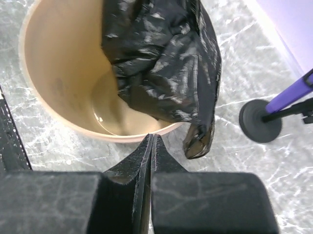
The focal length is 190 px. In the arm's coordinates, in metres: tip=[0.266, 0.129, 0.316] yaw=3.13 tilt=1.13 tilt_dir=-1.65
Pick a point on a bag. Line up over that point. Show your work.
Bag: at (198, 142)
Going straight down, the gripper lands at: (140, 155)
Error right in the image: about 0.061 m
Error up in the image: about 0.008 m
Image right, in the arm's axes = (cos(yaw), sin(yaw)) = (cos(3.13), sin(3.13)) = (-1.000, 0.012)
Image up, in the arm's axes = (-sin(yaw), cos(yaw)) = (-0.012, -1.000)
Move = error right * image right + error up * image up = 0.061 * (-1.000, 0.012) + 0.008 * (-0.012, -1.000) = (-0.061, -0.007) m
Target = tip + move = (0.266, 0.129) + (-0.061, -0.007) = (0.205, 0.122) m
Distance to move = sqrt((-0.061)^2 + (-0.007)^2) = 0.061 m
Lined up before moving (within 0.02 m)? 0.061 >= 0.02, so no
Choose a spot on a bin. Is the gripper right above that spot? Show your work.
Bin: at (58, 73)
Going straight down, the gripper lands at: (140, 155)
Error right in the image: about -0.135 m
Error up in the image: about 0.118 m
Image right, in the arm's axes = (cos(yaw), sin(yaw)) = (cos(3.13), sin(3.13)) = (-1.000, 0.012)
Image up, in the arm's axes = (-sin(yaw), cos(yaw)) = (-0.012, -1.000)
Move = error right * image right + error up * image up = -0.135 * (-1.000, 0.012) + 0.118 * (-0.012, -1.000) = (0.134, -0.120) m
Target = tip + move = (0.266, 0.129) + (0.134, -0.120) = (0.400, 0.009) m
Distance to move = sqrt(0.134^2 + (-0.120)^2) = 0.180 m
Lined up (within 0.02 m)? 0.180 >= 0.02, so no
